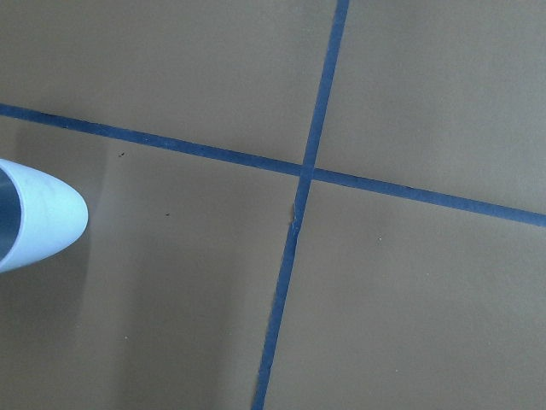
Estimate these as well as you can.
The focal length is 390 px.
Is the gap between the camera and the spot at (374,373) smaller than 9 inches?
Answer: no
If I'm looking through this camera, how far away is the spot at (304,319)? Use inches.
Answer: 13.3 inches
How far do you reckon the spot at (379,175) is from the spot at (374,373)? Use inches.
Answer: 6.7 inches
